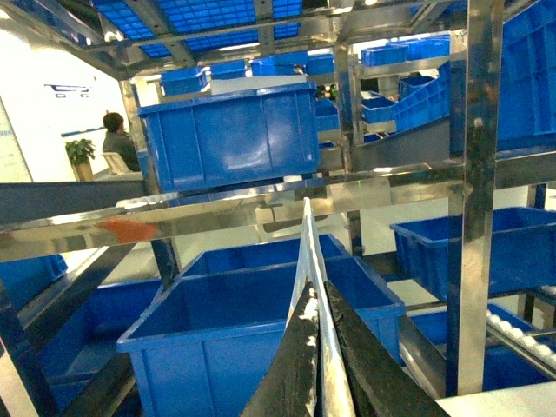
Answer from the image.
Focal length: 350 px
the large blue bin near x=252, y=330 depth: 542 mm
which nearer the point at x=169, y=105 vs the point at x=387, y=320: the point at x=387, y=320
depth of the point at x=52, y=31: 707 mm
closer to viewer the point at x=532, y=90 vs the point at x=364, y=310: the point at x=532, y=90
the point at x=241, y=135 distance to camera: 677 mm
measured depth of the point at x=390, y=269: 1238 mm
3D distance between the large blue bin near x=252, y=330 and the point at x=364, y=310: 178 mm
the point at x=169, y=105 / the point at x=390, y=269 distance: 919 mm
